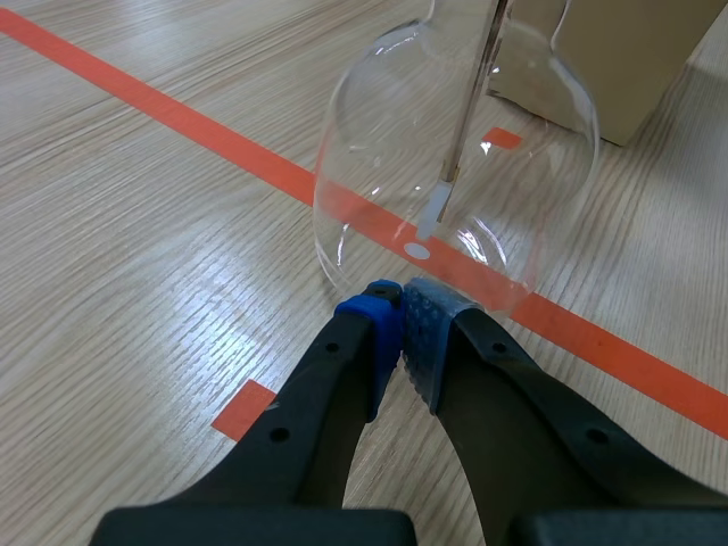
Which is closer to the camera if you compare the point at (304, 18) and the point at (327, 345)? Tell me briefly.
The point at (327, 345).
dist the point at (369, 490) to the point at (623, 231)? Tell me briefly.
roughly 18.3 centimeters
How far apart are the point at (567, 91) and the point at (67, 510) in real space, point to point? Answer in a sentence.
I get 31.5 centimeters.
